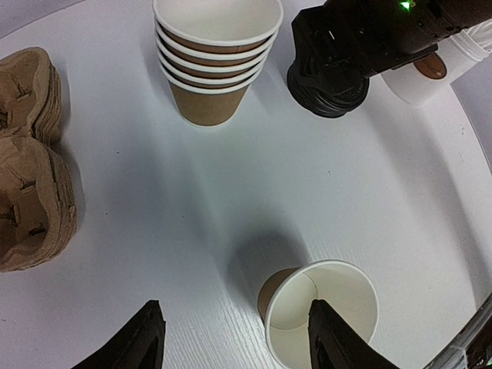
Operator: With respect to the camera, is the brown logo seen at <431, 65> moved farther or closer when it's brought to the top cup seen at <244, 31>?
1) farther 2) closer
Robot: 2
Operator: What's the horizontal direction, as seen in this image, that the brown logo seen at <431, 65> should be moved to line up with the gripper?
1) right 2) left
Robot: 2
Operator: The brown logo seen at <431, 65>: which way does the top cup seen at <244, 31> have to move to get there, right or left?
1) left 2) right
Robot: 2
